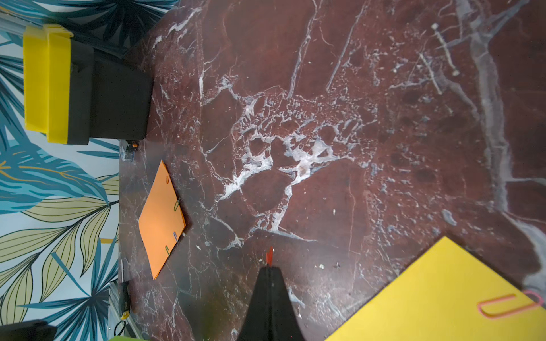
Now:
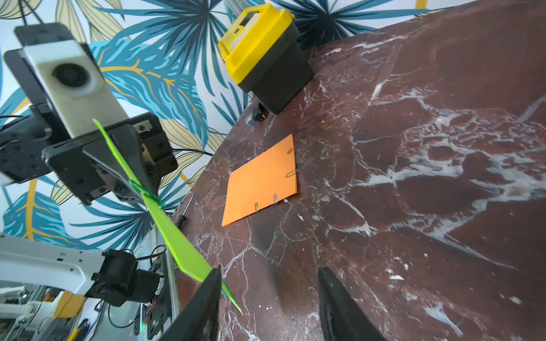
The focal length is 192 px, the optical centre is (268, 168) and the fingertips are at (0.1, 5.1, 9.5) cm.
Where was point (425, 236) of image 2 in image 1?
[269, 233]
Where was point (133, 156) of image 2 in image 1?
out of view
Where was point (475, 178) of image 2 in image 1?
[280, 165]
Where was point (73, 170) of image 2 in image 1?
out of view
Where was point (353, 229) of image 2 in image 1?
[230, 244]
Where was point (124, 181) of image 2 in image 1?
out of view
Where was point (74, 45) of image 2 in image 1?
out of view
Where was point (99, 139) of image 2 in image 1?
out of view
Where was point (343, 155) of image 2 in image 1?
[202, 171]
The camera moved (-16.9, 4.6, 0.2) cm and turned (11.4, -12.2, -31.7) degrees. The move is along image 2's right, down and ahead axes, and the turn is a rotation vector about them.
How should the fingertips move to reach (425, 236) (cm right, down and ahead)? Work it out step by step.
Same point in image 1: (269, 233)
Lens distortion: small
Without the rotation = (269, 233) rotated by (-11.4, 12.2, 31.7) degrees = (261, 279)
Disparity in x = 261 - 425 = -164 px
Pixels from centre = 261 - 268 = -7 px
Depth = (focal length · move right - pixels from centre · move ahead) / disparity = (192 · (-16.9) - (-7) · 0.2) / (-164) = (-3244.8 - (-1.4)) / (-164) = -3243.4 / (-164) = 19.8 cm
Right of the camera ≈ 16.3 cm
Down from the camera ≈ 6.7 cm
From the fingertips = (right, down, depth) - fingertips = (16.3, 6.7, 19.8) - (0.1, 5.1, 9.5) = (16.2, 1.6, 10.3) cm
Between the fingers? no
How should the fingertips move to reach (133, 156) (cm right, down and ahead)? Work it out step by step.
Same point in image 1: out of view, so can't triangulate
Estimated depth ≈ 17.6 cm
Right of the camera = (x - centre x) · depth / focal length = (133 - 268) · 17.6 / 192 = -12.4 cm
Down from the camera = (y - centre y) · depth / focal length = (156 - 168) · 17.6 / 192 = -1.1 cm
From the fingertips = (right, down, depth) - fingertips = (-12.4, -1.1, 17.6) - (0.1, 5.1, 9.5) = (-12.5, -6.2, 8.1) cm
Between the fingers? no
